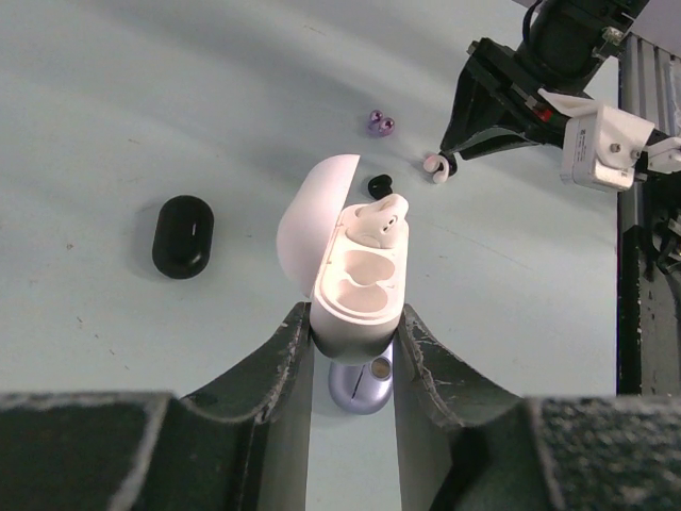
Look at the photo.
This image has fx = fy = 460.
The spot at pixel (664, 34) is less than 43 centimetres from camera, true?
nope
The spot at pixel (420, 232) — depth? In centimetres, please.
Close to 41.5 centimetres.
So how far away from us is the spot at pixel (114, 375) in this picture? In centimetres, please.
Close to 30.5 centimetres.
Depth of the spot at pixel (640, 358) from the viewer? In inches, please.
Roughly 16.0 inches.
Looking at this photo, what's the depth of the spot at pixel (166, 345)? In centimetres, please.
About 32.1 centimetres from the camera.
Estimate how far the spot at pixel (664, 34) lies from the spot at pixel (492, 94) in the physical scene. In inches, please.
Just about 21.4 inches.
